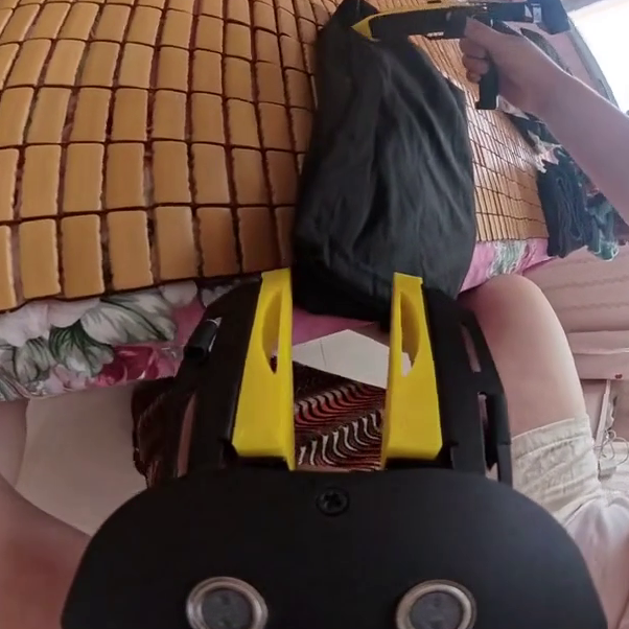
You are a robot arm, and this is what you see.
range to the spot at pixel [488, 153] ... 404 mm
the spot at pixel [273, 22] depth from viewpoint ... 175 mm
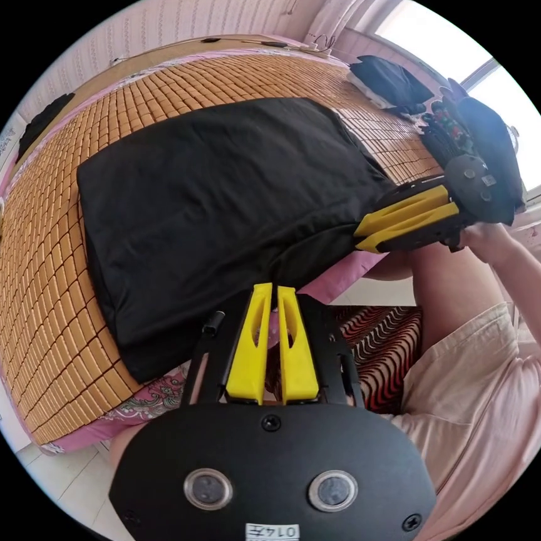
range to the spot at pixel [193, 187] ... 192 mm
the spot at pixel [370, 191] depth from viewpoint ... 244 mm
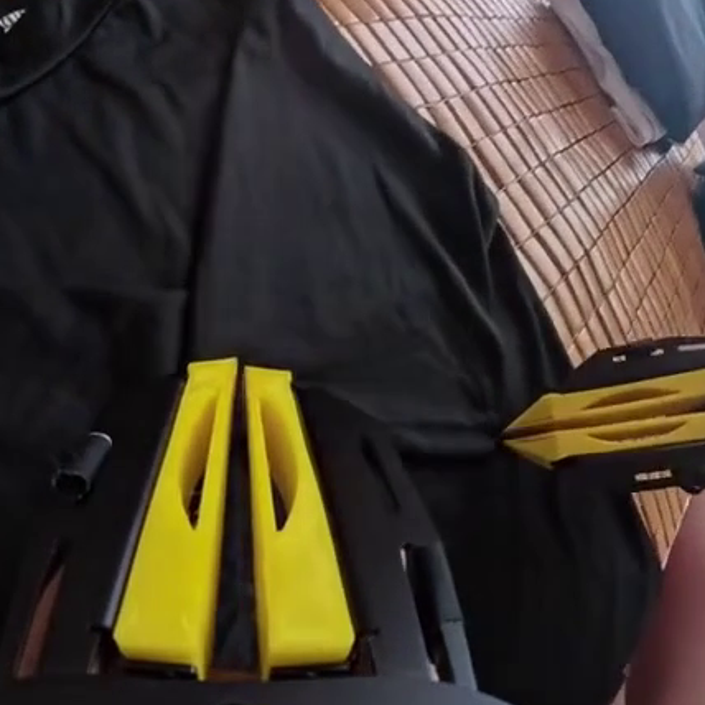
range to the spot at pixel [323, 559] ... 73 mm
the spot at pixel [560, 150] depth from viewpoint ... 424 mm
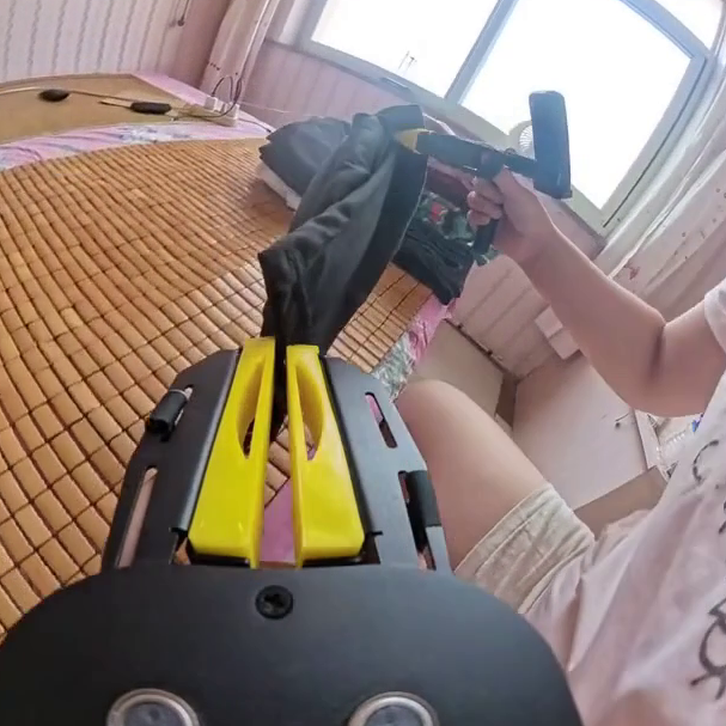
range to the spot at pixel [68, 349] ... 302 mm
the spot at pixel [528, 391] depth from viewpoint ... 1823 mm
